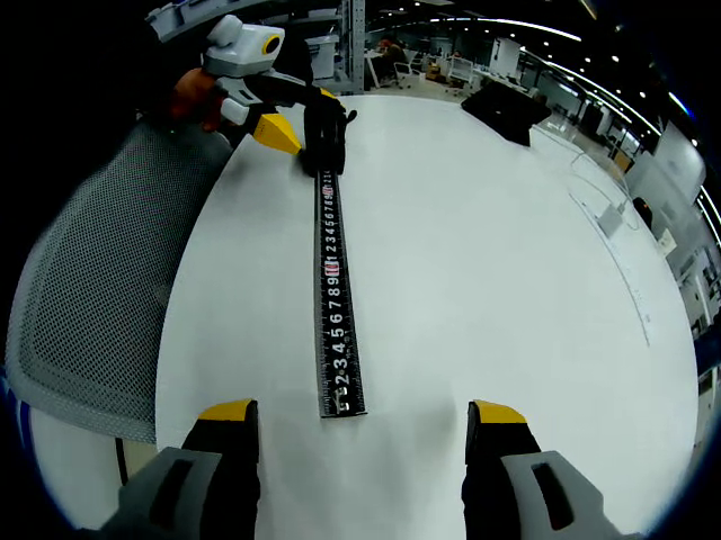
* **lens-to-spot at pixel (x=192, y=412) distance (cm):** 12.3
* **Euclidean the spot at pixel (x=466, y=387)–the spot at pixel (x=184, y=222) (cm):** 35.0
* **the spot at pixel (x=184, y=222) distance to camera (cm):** 23.8
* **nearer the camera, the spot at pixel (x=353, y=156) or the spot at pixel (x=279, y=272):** spot at pixel (x=279, y=272)
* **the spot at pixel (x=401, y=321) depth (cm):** 16.2
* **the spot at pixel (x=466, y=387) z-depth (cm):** 13.6
